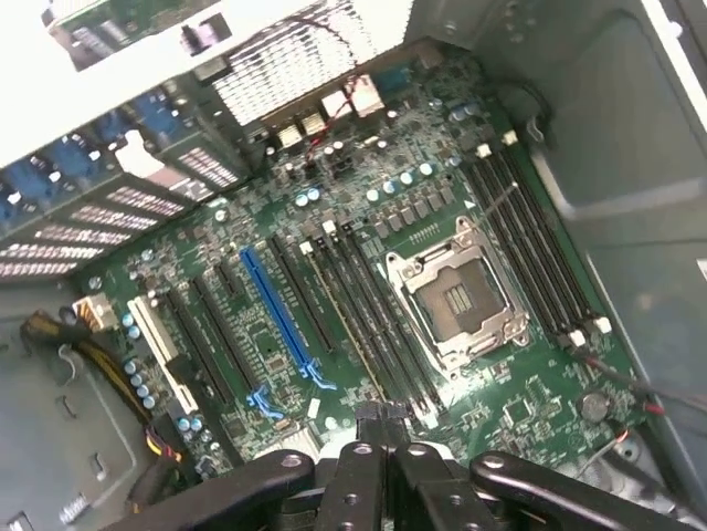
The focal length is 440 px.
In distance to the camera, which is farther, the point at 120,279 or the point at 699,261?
the point at 120,279

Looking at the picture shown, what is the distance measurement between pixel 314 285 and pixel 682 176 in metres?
0.217

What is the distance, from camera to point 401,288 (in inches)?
12.14

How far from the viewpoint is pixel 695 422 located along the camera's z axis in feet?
0.921

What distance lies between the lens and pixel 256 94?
238 mm

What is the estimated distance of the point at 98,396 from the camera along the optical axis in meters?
0.279

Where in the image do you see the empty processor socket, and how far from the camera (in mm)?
[455, 298], 309 mm

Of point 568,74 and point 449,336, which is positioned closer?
point 568,74

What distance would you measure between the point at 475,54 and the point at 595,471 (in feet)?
1.069

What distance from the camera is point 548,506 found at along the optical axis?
0.275ft

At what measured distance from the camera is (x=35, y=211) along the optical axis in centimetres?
19.6

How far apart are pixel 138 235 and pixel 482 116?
0.836ft

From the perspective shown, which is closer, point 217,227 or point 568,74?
point 568,74

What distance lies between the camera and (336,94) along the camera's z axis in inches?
11.00

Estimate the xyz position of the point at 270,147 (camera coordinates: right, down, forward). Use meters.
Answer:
(-0.056, -0.085, 0.298)

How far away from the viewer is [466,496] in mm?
81

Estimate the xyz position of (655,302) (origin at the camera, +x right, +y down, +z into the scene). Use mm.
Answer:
(183, 19, 260)

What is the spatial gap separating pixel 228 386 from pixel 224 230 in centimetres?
11.0

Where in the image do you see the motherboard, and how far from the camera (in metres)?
(331, 287), 0.308 metres
